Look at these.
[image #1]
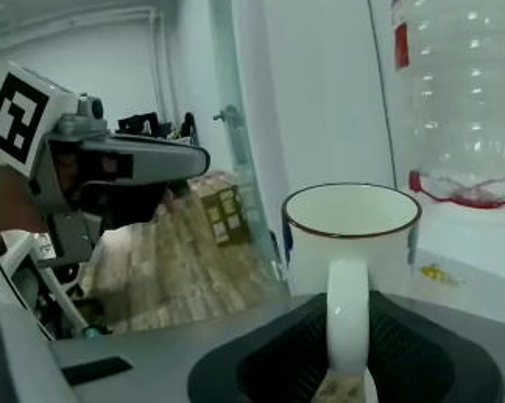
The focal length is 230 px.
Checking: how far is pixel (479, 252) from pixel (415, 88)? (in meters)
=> 0.225 m
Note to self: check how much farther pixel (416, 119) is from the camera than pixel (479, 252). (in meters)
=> 0.059 m
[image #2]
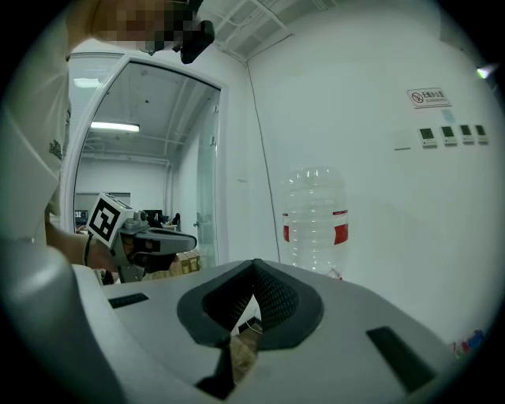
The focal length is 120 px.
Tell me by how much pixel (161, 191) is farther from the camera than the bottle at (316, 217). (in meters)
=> 3.061 m
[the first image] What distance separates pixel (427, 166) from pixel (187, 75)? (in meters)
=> 3.585 m
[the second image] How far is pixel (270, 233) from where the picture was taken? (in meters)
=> 0.807 m
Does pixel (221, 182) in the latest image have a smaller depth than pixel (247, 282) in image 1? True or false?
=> true
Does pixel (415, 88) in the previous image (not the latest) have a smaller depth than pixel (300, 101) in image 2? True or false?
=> true
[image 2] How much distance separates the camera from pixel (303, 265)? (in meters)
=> 0.363 m
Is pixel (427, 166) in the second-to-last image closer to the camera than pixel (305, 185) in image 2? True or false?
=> true
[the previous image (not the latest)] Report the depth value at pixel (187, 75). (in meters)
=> 3.195 m
